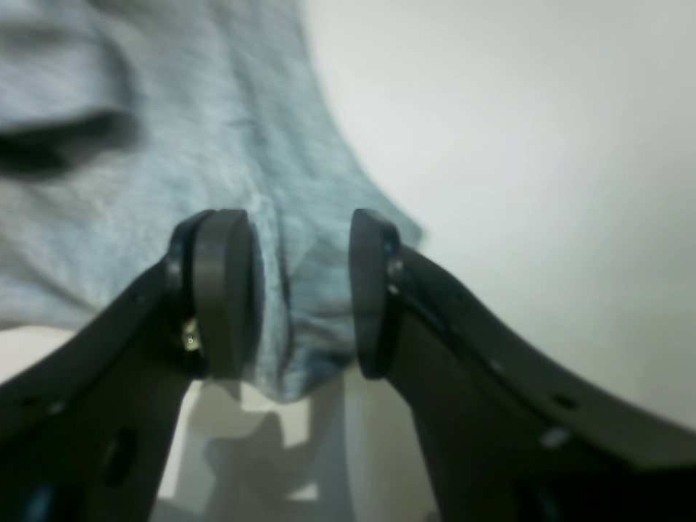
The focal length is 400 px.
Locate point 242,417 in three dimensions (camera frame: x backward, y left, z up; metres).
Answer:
(-0.132, 0.036, -0.053)

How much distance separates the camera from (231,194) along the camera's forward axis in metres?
0.118

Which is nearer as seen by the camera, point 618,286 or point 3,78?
point 3,78

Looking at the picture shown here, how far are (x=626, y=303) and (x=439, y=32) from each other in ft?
0.372

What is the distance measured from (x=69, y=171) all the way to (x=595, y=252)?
173 millimetres

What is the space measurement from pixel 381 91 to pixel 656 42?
9.8cm

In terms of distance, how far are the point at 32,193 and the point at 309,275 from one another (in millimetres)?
86

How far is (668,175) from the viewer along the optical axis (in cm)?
14.5

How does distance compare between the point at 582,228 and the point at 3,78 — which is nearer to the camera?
the point at 3,78

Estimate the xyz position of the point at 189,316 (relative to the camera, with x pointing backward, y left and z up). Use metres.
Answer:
(-0.083, 0.034, -0.012)

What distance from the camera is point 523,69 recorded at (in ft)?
0.463

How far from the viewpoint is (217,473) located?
131 millimetres

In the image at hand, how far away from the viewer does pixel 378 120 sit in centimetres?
13.7

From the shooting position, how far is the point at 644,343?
0.470ft

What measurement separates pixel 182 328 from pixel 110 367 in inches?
0.91

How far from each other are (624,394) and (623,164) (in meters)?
0.079

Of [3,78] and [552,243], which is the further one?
[552,243]

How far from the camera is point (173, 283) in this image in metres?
0.080

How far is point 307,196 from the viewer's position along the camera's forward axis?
0.124 meters

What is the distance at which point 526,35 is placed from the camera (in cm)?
14.1

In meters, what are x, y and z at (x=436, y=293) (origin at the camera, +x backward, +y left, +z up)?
(-0.078, -0.017, -0.006)
